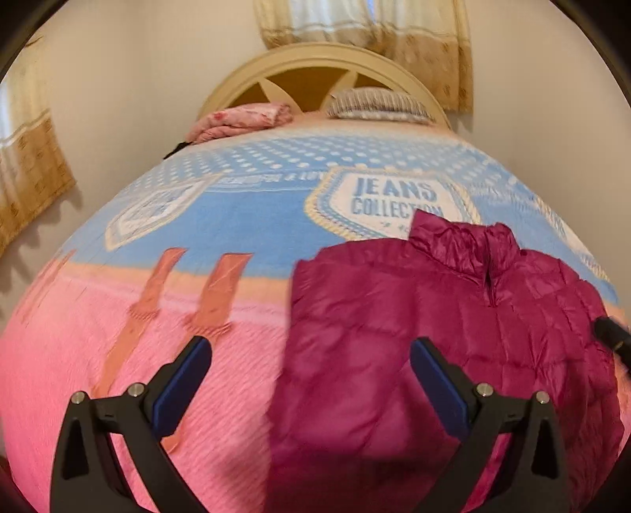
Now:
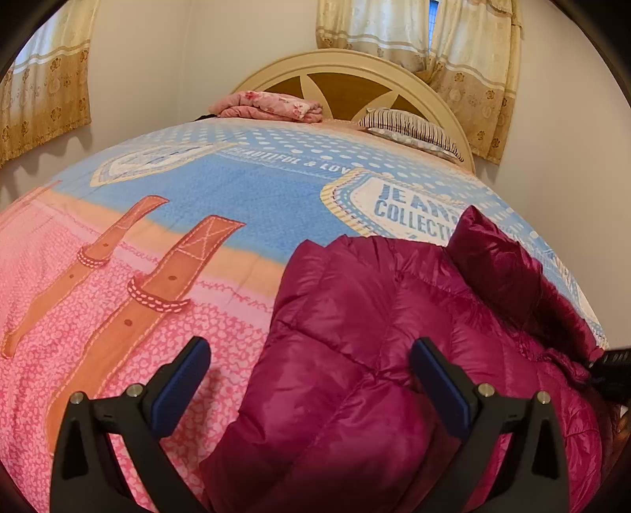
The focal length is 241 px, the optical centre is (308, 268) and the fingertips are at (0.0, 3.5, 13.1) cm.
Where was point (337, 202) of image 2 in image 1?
[319, 212]
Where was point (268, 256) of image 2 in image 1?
[276, 276]
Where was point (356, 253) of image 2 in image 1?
[335, 259]
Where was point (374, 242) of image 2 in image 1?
[349, 247]
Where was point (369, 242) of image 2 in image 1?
[345, 248]
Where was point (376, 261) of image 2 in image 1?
[351, 262]
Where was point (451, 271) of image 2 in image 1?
[412, 257]
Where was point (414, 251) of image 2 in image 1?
[381, 246]
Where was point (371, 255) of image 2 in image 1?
[347, 259]
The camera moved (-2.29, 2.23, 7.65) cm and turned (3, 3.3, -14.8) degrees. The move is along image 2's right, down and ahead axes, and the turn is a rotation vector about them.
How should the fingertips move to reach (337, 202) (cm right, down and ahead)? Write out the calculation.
In image 1: (319, 212)
Lens distortion: small
With the camera's turn undone = (319, 212) rotated by (-3, -3.3, 14.8) degrees = (317, 228)
Parallax in y = 228 - 202 = 26 px
Pixels from centre = 228 - 268 = -40 px
Depth = (focal length * move down - pixels from centre * move ahead) / parallax = (241 * 2.23 - (-40) * 7.65) / 26 = (537.43 - (-306)) / 26 = 843.43 / 26 = 32.4 cm
Right of the camera ~ 4.0 cm
Down from the camera ~ -9.2 cm
Offset = (right, down, depth) - fingertips = (4.0, -9.2, 32.4) - (0.0, 3.5, 13.1) = (4.0, -12.7, 19.3) cm
Would closing now pinch that exact spot? no
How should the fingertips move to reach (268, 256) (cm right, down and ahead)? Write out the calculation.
In image 1: (276, 276)
Lens distortion: small
With the camera's turn undone = (276, 276) rotated by (-3, -3.3, 14.8) degrees = (259, 278)
Parallax in y = 278 - 256 = 22 px
Pixels from centre = 278 - 268 = 10 px
Depth = (focal length * move down - pixels from centre * move ahead) / parallax = (241 * 2.23 - 10 * 7.65) / 22 = (537.43 - 76.5) / 22 = 460.93 / 22 = 21.0 cm
Right of the camera = (x - centre x) * depth / focal length = (268 - 308) * 21.0 / 241 = -3.5 cm
Down from the camera = (y - centre y) * depth / focal length = (256 - 268) * 21.0 / 241 = -1.0 cm
Offset = (right, down, depth) - fingertips = (-3.5, -1.0, 21.0) - (0.0, 3.5, 13.1) = (-3.5, -4.5, 7.9) cm
Would closing now pinch that exact spot? no
